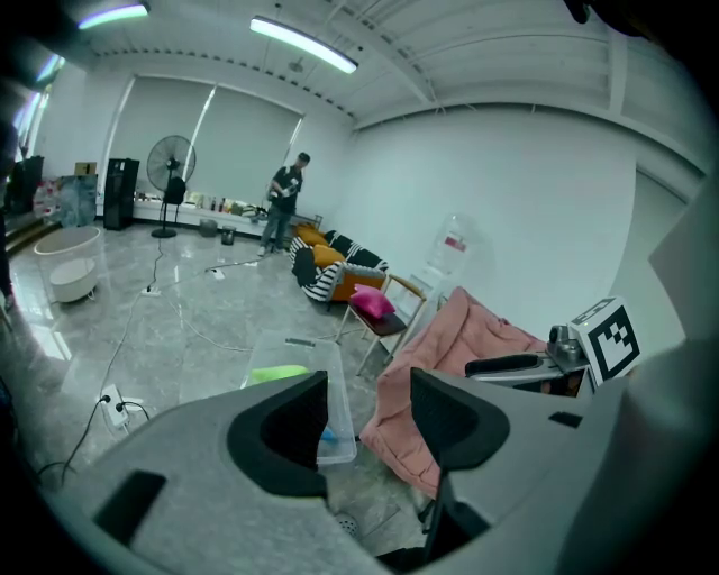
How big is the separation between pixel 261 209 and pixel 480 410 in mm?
3713

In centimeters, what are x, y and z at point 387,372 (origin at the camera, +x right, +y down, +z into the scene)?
(6.6, 27.0, 49.6)

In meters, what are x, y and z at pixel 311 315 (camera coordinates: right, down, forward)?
(-0.523, 0.275, 1.580)

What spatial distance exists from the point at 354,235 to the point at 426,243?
1234mm

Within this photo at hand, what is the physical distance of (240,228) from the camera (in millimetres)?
2562

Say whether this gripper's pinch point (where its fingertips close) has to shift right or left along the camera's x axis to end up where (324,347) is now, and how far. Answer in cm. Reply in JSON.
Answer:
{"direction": "left", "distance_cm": 24.8}

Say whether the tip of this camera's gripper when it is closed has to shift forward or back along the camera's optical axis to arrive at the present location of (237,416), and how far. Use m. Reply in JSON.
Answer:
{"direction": "back", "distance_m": 0.059}

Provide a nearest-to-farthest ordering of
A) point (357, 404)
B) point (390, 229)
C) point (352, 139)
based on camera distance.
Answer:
point (357, 404) → point (390, 229) → point (352, 139)

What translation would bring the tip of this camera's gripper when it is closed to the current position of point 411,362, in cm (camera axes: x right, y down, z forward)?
(15.8, 22.1, 46.2)

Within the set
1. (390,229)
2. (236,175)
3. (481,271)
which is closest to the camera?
(481,271)

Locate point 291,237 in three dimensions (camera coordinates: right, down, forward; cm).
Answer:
(-134.9, -89.6, 286.1)

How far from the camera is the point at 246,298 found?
1362 millimetres

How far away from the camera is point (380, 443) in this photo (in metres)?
0.433

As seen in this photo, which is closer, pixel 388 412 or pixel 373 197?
pixel 388 412

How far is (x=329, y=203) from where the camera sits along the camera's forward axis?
3163 millimetres

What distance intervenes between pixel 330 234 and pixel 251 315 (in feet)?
6.799

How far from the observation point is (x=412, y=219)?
5.644ft

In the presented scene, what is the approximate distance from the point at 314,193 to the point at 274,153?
1.069 m

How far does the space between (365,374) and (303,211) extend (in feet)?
10.197

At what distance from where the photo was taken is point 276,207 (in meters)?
2.253

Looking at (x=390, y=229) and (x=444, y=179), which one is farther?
(x=390, y=229)

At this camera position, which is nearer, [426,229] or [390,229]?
[426,229]

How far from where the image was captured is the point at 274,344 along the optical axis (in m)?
0.821

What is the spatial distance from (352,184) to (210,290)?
101.31 inches

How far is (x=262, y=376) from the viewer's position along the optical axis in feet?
2.002

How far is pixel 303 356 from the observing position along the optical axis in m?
0.913

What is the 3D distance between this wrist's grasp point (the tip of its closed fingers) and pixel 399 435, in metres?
0.545
